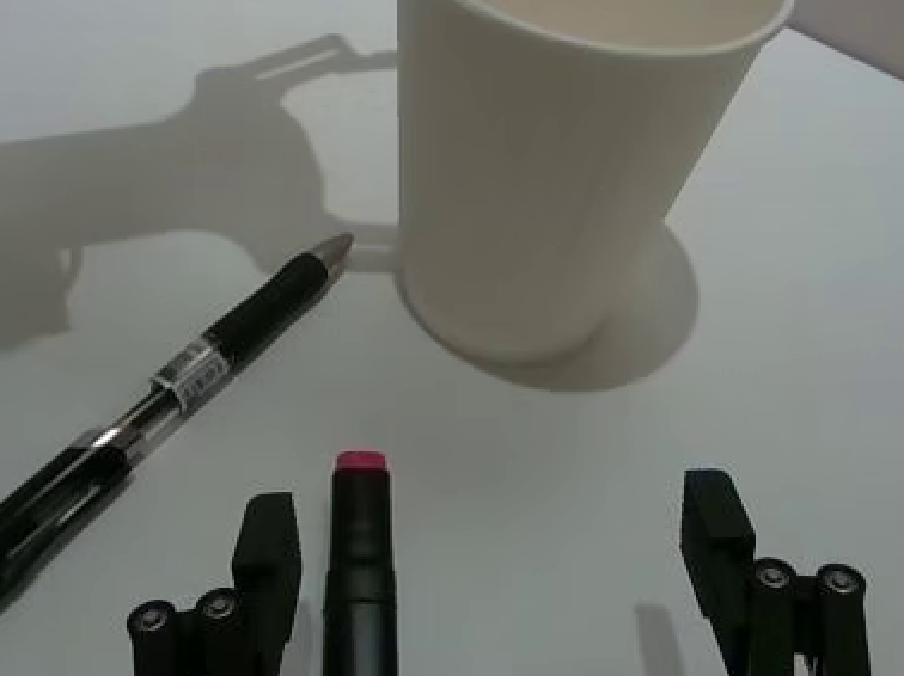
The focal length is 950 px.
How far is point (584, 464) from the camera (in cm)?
24.4
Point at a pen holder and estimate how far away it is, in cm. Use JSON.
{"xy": [570, 115], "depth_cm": 18.0}
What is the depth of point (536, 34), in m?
0.167
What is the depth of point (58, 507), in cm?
20.6
